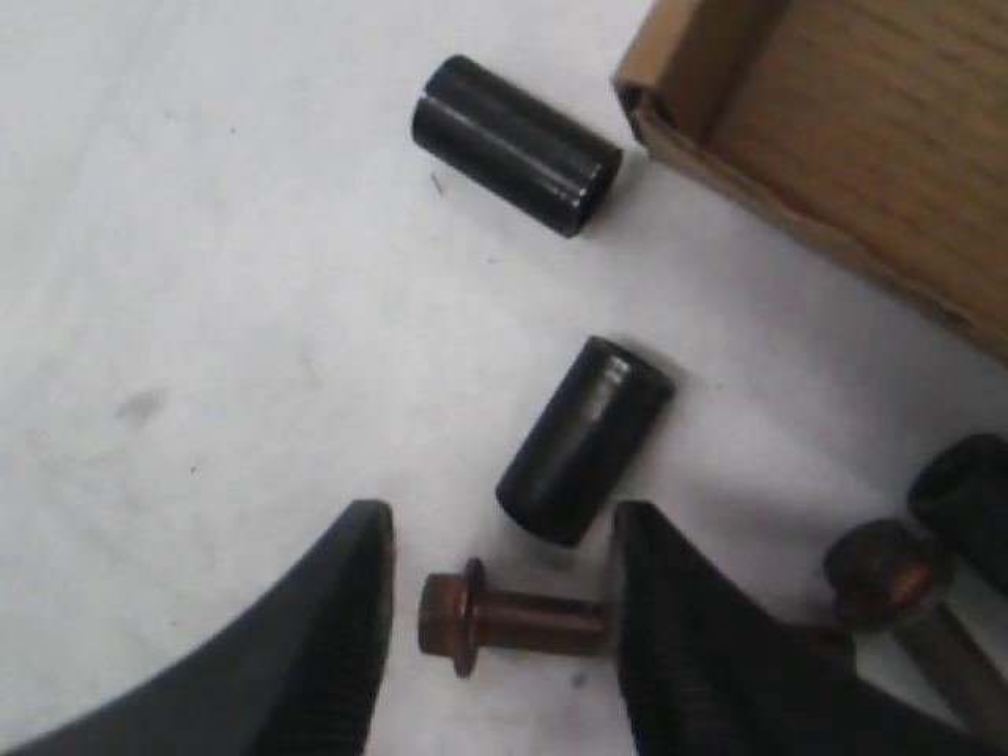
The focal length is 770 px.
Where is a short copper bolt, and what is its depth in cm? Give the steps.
Position in the image: (466, 615)
Edge pixels: (419, 626), (578, 600)
Span in the image = √((578 − 419)² + (626 − 600)²) = 161 px
Actual span ≈ 2.9 cm
Distance = focal length × actual span ÷ span in the image = 770 × 2.9 ÷ 161 = 13.9 cm
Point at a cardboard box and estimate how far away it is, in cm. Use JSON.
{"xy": [848, 118], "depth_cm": 13.1}
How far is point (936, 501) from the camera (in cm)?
12.1
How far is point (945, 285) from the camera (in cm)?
12.9
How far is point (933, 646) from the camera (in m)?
0.125
